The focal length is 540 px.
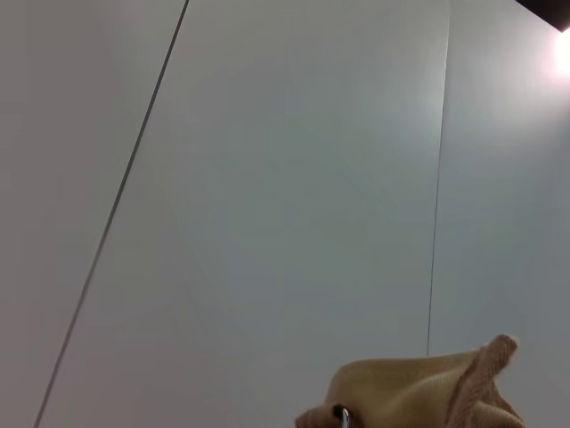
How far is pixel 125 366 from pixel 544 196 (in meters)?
0.655

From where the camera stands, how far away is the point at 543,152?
85.1 centimetres

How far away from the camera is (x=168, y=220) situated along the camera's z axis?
20.08 inches

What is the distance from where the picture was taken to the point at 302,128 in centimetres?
62.7

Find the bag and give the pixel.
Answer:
(419, 392)

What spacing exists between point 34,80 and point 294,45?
1.004ft

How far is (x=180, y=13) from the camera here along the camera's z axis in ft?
1.937

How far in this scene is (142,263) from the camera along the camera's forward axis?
0.485 metres

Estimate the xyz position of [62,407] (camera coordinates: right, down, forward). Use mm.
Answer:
(-166, 147, 421)

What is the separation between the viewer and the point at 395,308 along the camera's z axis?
2.031 feet

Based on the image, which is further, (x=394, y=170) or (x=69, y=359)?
(x=394, y=170)

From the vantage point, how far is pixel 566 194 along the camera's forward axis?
0.842m

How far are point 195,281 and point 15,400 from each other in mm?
172

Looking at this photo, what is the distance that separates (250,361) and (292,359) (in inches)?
1.82

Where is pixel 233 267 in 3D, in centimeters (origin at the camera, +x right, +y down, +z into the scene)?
(-4.4, 5.0, 52.9)

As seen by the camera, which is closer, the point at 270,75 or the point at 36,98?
the point at 36,98

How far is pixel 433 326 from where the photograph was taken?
2.090 ft

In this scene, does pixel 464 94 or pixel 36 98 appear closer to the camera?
pixel 36 98
